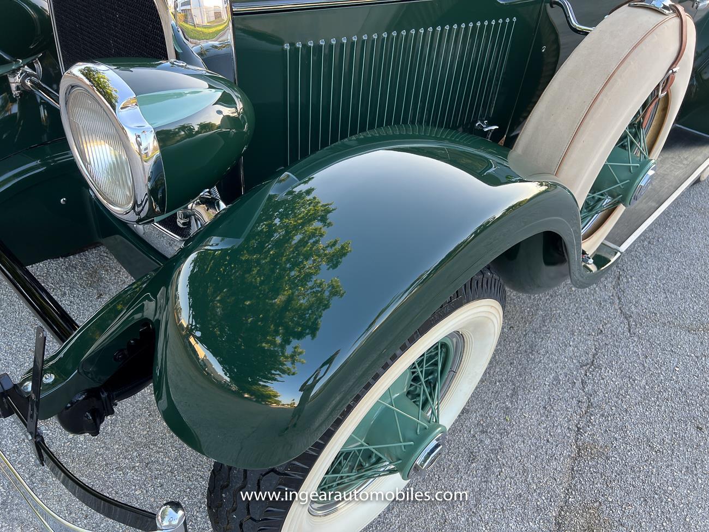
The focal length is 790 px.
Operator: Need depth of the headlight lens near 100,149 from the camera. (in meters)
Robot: 1.34 meters
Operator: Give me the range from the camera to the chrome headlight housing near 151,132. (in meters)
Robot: 1.26 meters
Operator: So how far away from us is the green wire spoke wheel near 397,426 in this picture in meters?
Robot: 1.57 meters
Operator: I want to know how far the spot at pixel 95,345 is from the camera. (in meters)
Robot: 1.43 meters
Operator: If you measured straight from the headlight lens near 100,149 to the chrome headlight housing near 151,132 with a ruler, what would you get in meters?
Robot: 0.14 meters
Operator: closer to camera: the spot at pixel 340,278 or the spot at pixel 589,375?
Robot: the spot at pixel 340,278
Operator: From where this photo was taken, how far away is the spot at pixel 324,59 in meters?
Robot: 1.63 meters
